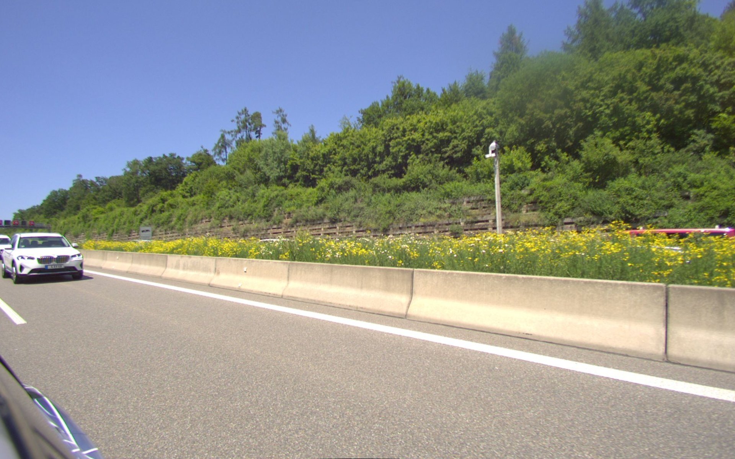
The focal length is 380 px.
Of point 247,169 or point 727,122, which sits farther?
point 247,169

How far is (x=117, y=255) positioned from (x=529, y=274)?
17.8 metres

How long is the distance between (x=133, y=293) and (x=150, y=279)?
393 cm

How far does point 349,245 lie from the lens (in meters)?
8.12

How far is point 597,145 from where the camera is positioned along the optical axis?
29.1 m

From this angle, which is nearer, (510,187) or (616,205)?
(616,205)

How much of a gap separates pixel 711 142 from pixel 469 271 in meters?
30.4

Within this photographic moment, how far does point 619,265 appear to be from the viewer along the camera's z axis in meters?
5.02

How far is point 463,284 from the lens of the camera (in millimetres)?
6049

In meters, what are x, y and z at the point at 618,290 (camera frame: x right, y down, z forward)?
(3.14, 0.75, 4.68)

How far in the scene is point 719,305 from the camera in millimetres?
4080

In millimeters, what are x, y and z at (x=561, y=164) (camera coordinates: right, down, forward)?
(14764, -4578, 28268)

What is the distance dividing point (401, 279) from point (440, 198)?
27.2 meters

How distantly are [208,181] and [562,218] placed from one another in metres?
61.6

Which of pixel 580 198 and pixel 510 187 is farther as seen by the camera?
pixel 510 187

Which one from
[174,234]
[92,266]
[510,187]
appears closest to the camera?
[92,266]

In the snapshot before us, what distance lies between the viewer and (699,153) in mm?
26738

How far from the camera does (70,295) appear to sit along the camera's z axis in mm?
10066

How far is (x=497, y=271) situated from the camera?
20.6 feet

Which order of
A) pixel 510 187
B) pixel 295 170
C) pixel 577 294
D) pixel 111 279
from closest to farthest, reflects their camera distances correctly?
1. pixel 577 294
2. pixel 111 279
3. pixel 510 187
4. pixel 295 170

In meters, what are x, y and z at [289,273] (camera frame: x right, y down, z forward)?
(-1.68, 1.04, 8.96)

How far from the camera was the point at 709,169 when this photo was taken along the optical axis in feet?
73.4

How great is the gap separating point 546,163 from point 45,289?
33.3m
